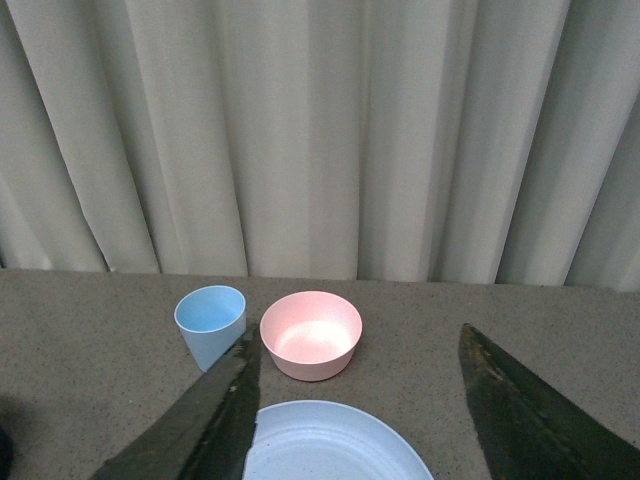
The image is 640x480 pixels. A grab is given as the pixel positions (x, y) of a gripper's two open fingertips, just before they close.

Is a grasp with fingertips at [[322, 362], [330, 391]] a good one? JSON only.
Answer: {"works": true}

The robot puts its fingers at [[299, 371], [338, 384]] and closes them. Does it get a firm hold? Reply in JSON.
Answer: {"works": false, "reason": "slips"}

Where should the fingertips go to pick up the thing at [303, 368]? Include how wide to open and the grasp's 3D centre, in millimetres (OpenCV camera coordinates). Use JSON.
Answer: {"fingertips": [[308, 402], [326, 355]], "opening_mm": 68, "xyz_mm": [-3, 147, 440]}

